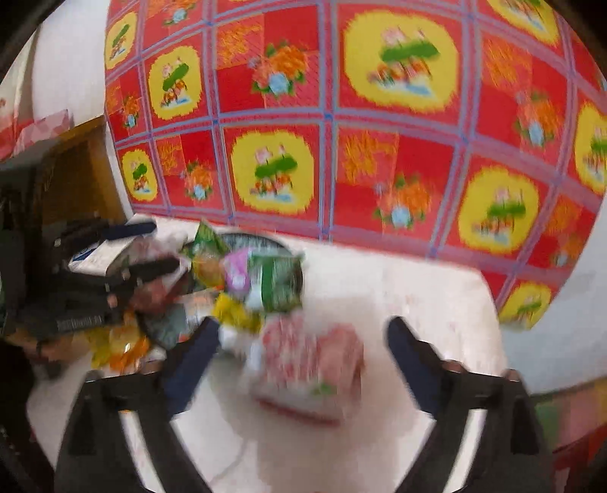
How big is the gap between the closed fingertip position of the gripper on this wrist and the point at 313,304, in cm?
8.1

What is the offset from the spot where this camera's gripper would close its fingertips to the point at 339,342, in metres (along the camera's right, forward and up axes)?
(0.022, 0.011, -0.020)

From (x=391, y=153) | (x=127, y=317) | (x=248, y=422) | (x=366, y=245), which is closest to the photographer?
(x=248, y=422)

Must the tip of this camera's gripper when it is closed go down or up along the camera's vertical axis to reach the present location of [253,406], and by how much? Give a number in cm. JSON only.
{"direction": "down", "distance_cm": 6.9}

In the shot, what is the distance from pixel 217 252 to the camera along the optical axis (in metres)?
0.24

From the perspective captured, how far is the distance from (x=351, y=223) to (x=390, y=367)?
6.89 inches

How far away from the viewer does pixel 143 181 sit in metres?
0.35

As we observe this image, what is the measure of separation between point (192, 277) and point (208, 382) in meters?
0.11

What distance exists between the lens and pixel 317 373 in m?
0.12

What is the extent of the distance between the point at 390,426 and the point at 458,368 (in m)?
0.10

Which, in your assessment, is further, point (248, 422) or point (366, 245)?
point (366, 245)

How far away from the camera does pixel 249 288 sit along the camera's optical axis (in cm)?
17.8

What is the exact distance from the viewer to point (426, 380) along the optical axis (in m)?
0.07

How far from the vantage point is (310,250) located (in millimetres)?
269

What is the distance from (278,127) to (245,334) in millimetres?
214

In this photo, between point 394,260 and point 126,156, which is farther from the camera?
point 126,156

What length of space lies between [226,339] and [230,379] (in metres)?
0.03

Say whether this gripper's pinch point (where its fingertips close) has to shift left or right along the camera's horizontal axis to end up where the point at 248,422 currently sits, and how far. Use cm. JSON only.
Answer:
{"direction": "left", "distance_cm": 3.9}

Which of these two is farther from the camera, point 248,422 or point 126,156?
point 126,156

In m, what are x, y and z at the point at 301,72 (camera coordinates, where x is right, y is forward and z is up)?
(-0.003, 0.186, 0.186)

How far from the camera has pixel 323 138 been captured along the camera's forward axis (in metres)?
0.23

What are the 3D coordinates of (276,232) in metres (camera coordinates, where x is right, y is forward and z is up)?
(-0.038, 0.321, 0.031)

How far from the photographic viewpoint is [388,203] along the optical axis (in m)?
0.25

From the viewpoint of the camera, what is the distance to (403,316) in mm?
193

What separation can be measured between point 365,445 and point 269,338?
9.9 centimetres

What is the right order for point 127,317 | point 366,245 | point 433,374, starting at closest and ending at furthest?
point 433,374 → point 127,317 → point 366,245

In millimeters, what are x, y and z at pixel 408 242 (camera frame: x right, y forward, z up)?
(129, 267, 14)
